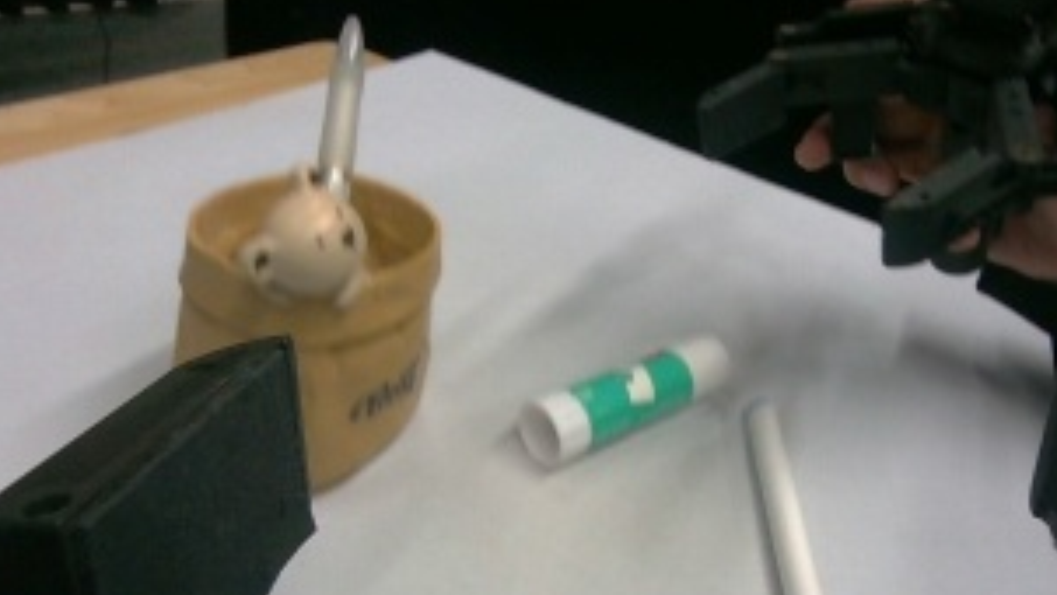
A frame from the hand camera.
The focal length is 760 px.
If the tan bear-shaped cup were shoved to the right across the picture, would it head toward the edge or the middle?
the middle

If the camera rolled a full turn around its lens axis, which side of the image would the tan bear-shaped cup be on, left or right?
left

